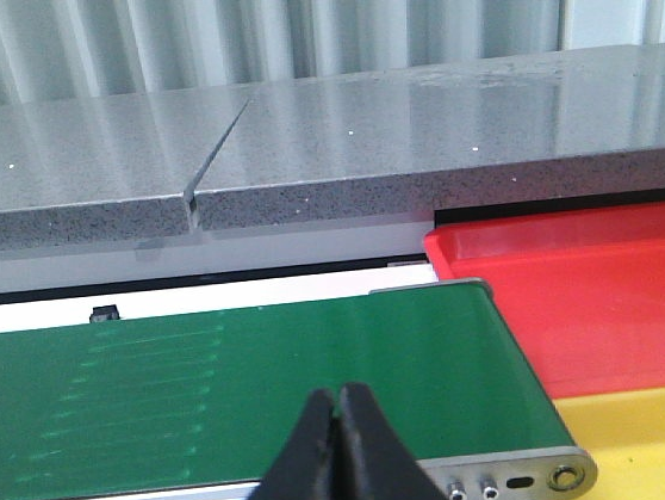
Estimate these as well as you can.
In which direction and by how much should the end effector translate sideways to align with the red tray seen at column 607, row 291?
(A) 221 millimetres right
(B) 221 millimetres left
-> A
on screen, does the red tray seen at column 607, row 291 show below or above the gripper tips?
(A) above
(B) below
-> A
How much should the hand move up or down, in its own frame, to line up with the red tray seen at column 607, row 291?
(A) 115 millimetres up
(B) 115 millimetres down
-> B
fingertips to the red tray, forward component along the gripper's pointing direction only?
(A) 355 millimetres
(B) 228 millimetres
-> A
